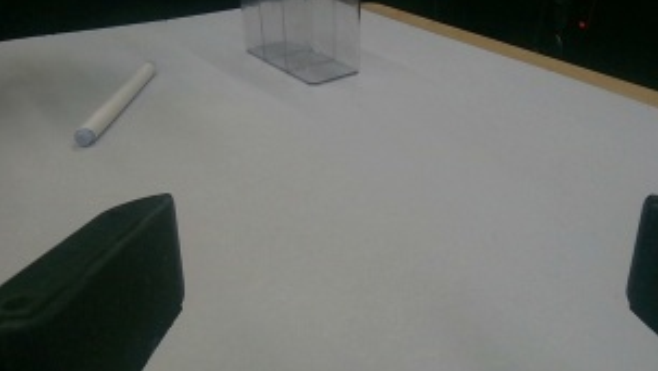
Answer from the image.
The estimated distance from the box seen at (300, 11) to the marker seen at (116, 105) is 17 centimetres.
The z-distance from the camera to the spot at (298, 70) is 45 centimetres.
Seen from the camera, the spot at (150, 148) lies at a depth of 34 centimetres.
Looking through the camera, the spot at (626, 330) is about 21 centimetres away.
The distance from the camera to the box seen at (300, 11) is 41 centimetres.
